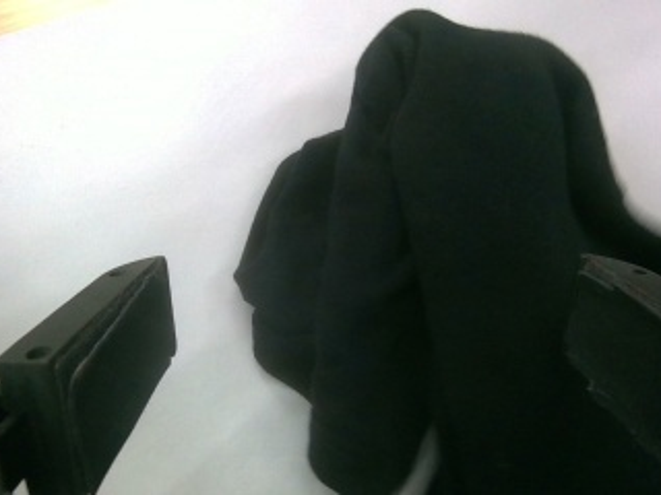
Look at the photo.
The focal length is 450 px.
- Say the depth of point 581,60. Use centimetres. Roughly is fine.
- 31cm
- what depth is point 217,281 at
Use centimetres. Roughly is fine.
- 20cm
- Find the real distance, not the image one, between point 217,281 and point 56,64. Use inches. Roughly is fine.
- 7in
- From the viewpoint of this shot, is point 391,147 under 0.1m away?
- no
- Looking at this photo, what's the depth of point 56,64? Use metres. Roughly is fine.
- 0.25m
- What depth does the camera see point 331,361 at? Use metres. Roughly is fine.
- 0.15m
